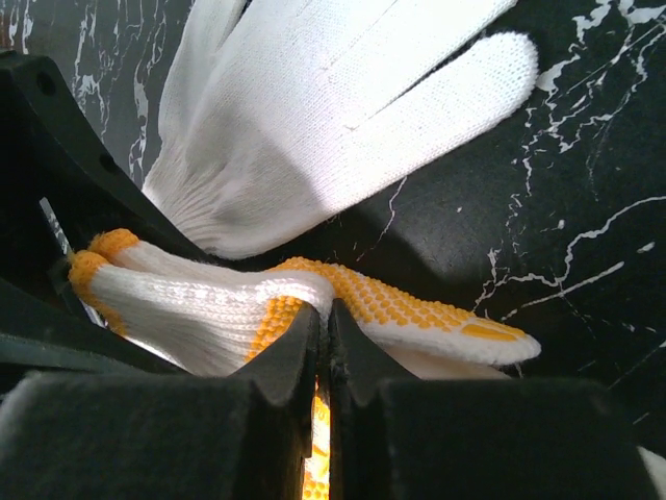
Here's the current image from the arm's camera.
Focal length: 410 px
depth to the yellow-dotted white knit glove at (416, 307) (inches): 5.0
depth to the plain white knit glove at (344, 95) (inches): 5.9
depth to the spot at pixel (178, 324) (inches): 5.5
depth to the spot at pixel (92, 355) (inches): 4.7
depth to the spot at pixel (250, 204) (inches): 7.2
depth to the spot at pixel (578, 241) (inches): 4.4
